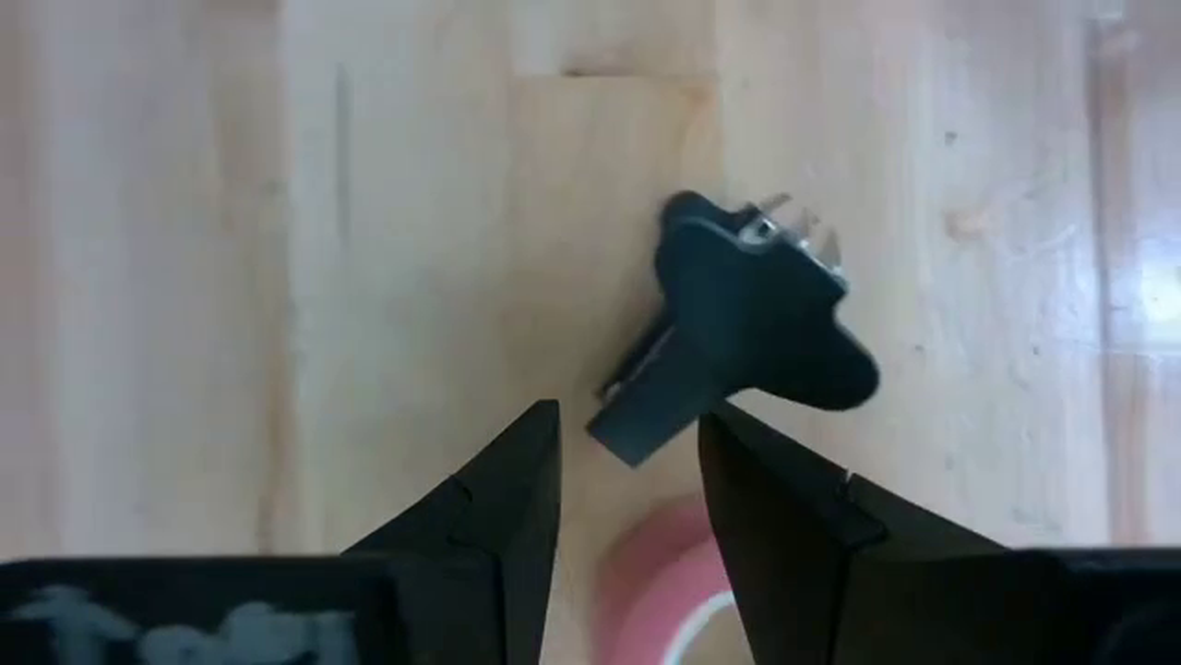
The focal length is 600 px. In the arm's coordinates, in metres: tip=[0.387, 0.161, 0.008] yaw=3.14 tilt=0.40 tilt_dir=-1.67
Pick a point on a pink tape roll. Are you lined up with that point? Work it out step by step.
Pink tape roll: at (661, 573)
Spot straight below the gripper: (638, 426)
Error right in the picture ≈ 0.005 m
Error up in the picture ≈ -0.031 m
Picture right, in the arm's axes = (cos(yaw), sin(yaw)) = (cos(3.14), sin(3.14)) = (-1.000, 0.002)
Picture up, in the arm's axes = (-sin(yaw), cos(yaw)) = (-0.002, -1.000)
Move = error right × picture right + error up × picture up = 0.005 × (-1.000, 0.002) + (-0.031) × (-0.002, -1.000) = (-0.005, 0.031) m
New position = tip + move = (0.387, 0.161) + (-0.005, 0.031) = (0.382, 0.192) m
Length of the move = √((-0.005)² + 0.031²) = 0.031 m
Lined up (within 0.02 m)? 0.031 ≥ 0.02, so no
